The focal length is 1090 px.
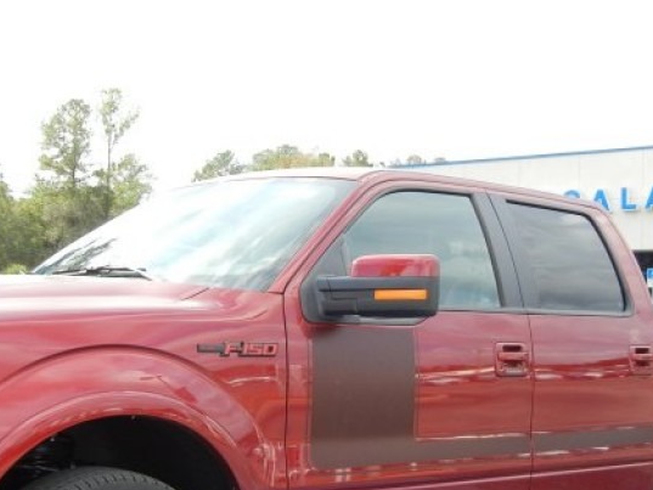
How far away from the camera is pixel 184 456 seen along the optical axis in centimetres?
352

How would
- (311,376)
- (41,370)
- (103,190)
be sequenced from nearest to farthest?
(41,370)
(311,376)
(103,190)

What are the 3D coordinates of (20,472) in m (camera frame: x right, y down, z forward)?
(-0.95, 0.70, 3.29)

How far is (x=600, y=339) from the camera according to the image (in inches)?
188

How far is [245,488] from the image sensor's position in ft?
11.2

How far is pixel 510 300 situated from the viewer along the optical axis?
4.49 meters

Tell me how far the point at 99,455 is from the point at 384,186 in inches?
59.9

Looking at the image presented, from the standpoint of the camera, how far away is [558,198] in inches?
206

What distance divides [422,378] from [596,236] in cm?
172

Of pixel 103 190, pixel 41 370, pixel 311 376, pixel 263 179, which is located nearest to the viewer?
pixel 41 370

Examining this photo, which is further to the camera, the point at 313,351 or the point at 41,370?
the point at 313,351

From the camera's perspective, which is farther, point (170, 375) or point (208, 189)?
point (208, 189)

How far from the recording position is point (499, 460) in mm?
4244

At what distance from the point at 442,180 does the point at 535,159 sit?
35.8m

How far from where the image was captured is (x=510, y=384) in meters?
4.29

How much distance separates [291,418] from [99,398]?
74 centimetres

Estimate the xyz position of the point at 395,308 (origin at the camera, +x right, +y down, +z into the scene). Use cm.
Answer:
(22, 20, 352)

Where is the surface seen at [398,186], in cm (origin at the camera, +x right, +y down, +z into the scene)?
(28, -23, 432)

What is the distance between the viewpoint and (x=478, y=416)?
415 cm

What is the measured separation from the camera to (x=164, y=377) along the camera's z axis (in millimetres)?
3244

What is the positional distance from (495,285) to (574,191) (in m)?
34.8

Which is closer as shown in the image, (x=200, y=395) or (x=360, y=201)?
(x=200, y=395)

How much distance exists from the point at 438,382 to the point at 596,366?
1023 mm
